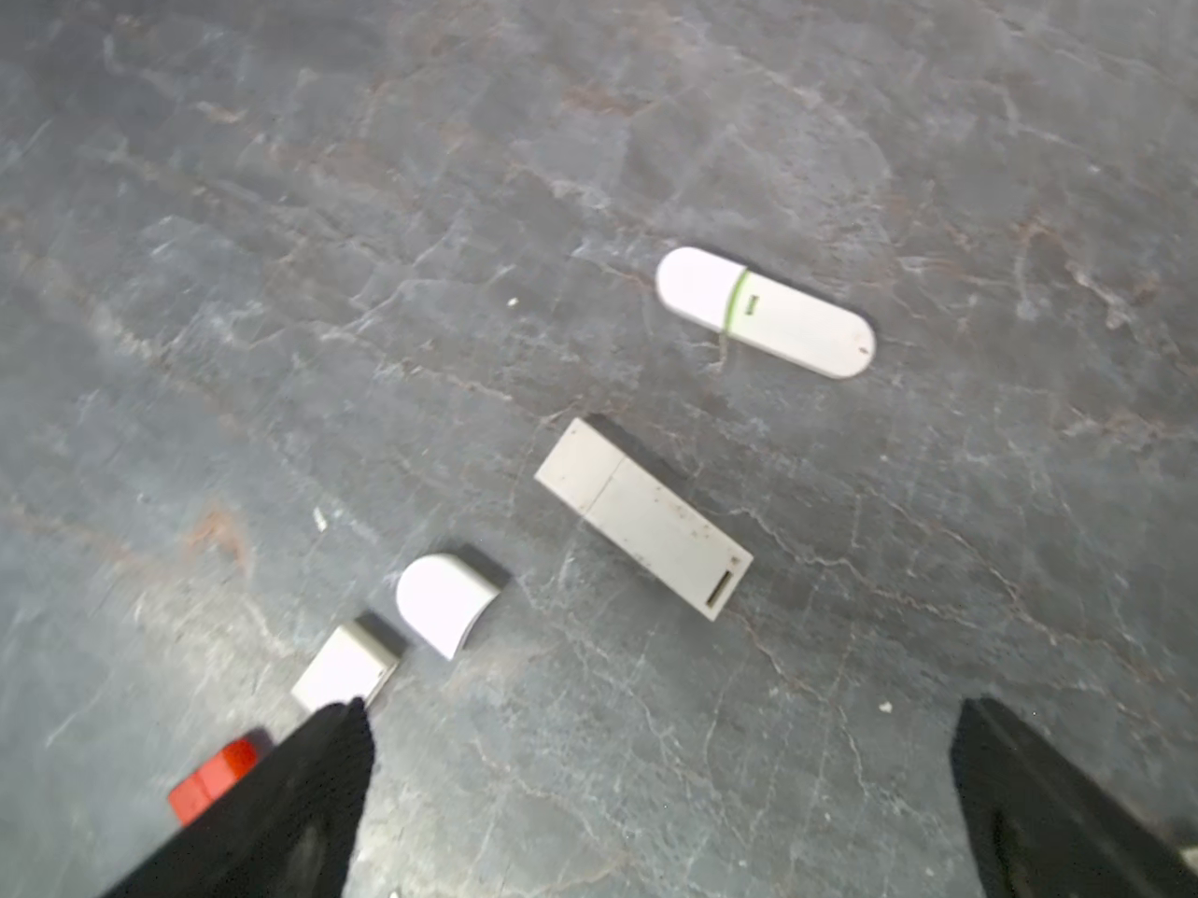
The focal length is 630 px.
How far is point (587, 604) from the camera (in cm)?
16.0
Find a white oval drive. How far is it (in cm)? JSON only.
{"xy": [765, 311], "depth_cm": 16.7}
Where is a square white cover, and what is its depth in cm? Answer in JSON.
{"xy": [345, 667], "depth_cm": 14.9}
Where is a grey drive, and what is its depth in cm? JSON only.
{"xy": [645, 515], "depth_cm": 15.7}
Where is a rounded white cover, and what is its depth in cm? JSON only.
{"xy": [447, 597], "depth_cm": 15.2}
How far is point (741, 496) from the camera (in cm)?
16.6
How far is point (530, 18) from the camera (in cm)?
18.8
